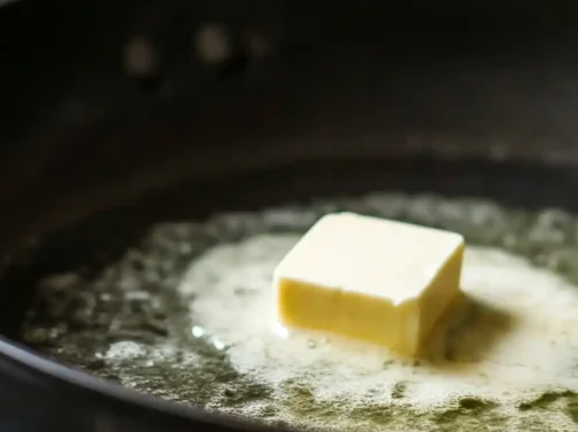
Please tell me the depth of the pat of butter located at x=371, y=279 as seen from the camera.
The pat of butter located at x=371, y=279 appears at a camera distance of 60.3 cm.
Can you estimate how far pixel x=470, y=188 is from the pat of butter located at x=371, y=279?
Measured in 3D, the distance from the pat of butter located at x=371, y=279 to pixel x=470, y=188 is 12.2 cm.
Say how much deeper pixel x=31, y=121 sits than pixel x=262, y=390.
The offset in depth of pixel x=31, y=121 relative to pixel x=262, y=390 is 12.2 cm.
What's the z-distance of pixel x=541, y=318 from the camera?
Pixel x=541, y=318 sits 63.3 cm from the camera.
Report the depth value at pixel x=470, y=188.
In this image, the depth of pixel x=470, y=188 is roughly 71.9 cm.
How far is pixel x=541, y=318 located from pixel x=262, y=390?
Straight-line distance, pixel x=541, y=318 to pixel x=262, y=390: 8.1 cm.
